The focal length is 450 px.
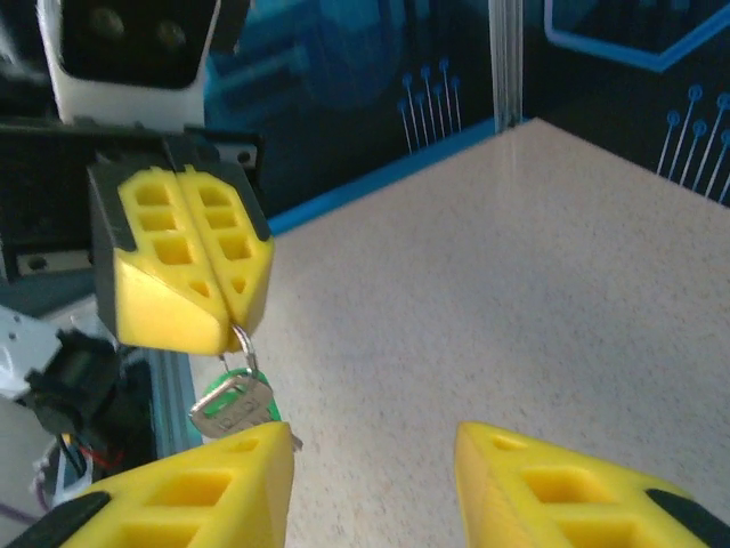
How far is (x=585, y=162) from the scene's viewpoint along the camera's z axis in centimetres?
69.6

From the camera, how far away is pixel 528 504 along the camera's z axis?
2.40 inches

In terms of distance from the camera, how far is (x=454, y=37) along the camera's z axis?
755 mm

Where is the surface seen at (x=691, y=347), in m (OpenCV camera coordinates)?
(0.327, 0.069, 0.445)

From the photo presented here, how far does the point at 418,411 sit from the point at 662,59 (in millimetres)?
536

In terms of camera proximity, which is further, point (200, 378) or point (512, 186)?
point (512, 186)

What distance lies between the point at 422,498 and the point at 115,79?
0.395 meters

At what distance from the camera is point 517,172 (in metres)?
0.719

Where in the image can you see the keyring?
[244, 343]

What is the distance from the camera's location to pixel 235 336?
0.134m

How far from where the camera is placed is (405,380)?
0.495 meters

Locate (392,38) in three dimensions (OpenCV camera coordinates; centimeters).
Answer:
(4.2, -38.6, 71.3)

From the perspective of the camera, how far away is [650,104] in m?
0.601

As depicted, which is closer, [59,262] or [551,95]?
[59,262]

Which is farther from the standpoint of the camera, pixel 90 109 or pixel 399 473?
pixel 399 473

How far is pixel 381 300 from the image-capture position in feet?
1.936

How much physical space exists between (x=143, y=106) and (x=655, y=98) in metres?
0.661

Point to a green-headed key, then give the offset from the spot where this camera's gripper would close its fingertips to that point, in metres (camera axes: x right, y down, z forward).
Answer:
(234, 401), offset (-0.043, 0.004, 0.046)

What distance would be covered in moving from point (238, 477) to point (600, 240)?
0.606 m
